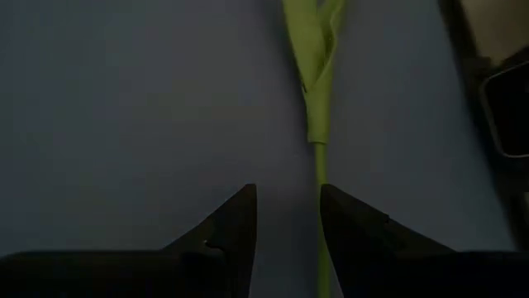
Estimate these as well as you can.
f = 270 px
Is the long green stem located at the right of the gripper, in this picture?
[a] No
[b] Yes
b

